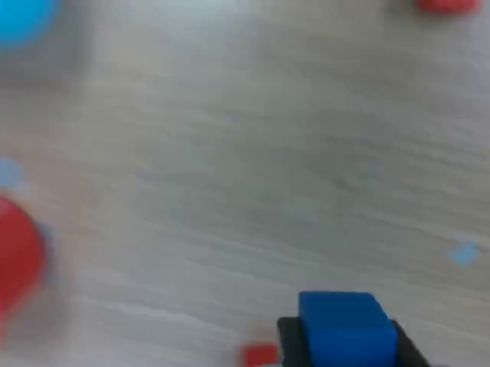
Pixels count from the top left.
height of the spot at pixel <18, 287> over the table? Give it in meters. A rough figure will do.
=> Approximately 0.03 metres.
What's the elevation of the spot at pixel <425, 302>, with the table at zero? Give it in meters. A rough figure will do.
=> Approximately 0.00 metres.
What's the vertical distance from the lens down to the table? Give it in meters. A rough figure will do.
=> Approximately 0.28 metres.
